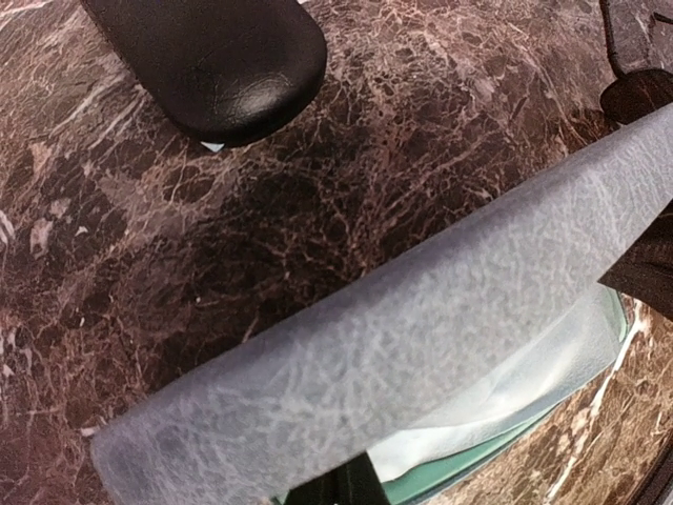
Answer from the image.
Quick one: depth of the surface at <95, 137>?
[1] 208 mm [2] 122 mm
2
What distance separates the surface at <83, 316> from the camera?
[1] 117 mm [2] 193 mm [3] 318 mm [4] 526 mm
1
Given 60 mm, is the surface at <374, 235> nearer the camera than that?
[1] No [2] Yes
1
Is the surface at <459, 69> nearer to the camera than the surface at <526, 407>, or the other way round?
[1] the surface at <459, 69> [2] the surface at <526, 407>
2
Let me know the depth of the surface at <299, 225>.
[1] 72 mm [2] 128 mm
2
